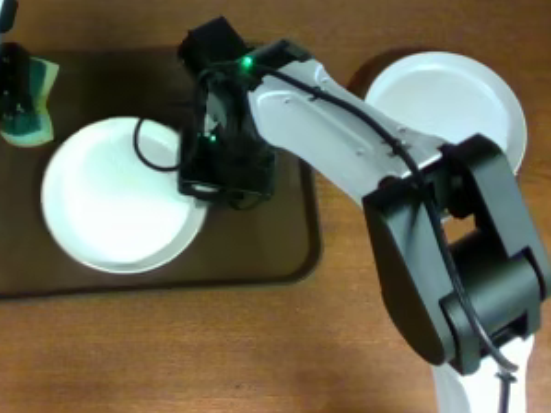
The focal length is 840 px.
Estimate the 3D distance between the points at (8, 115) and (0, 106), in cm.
2.5
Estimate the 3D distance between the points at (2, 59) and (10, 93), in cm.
3.3
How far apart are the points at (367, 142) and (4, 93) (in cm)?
35.0
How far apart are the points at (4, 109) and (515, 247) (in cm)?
44.9
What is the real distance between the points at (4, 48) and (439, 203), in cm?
41.9
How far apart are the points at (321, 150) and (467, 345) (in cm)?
17.1
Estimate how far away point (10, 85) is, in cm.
76.8
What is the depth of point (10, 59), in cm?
77.3
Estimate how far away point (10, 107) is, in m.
0.77
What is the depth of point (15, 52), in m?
0.77
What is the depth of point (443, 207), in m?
0.56
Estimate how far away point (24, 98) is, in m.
0.77
